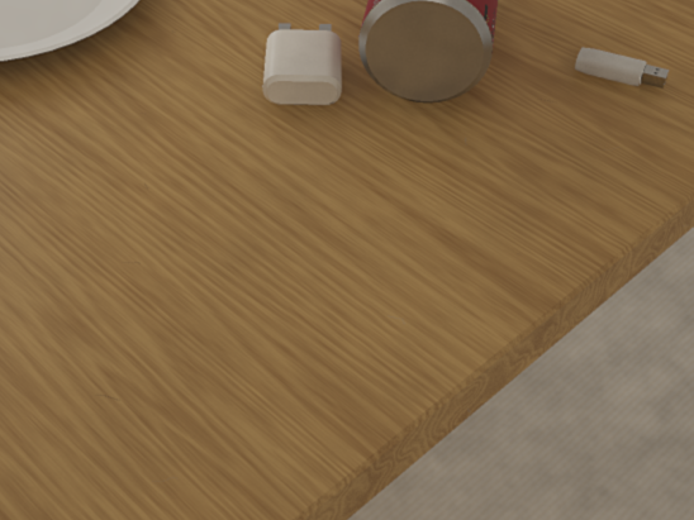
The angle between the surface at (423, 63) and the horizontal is 90°.
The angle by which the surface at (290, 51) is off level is 0°.
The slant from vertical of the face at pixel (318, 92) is 0°.
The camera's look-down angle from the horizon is 45°.
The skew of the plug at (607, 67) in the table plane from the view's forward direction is 69°.
